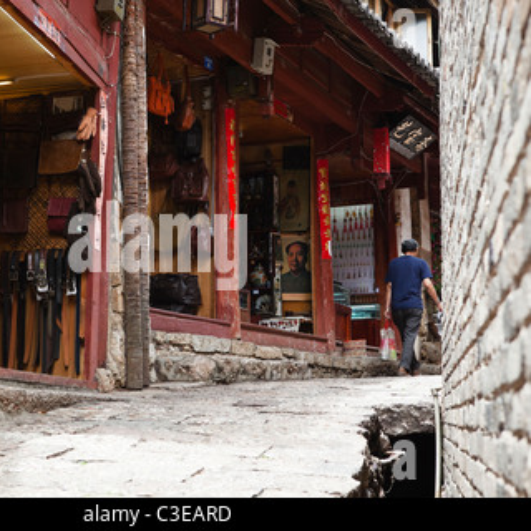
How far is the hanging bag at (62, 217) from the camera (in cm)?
748.4
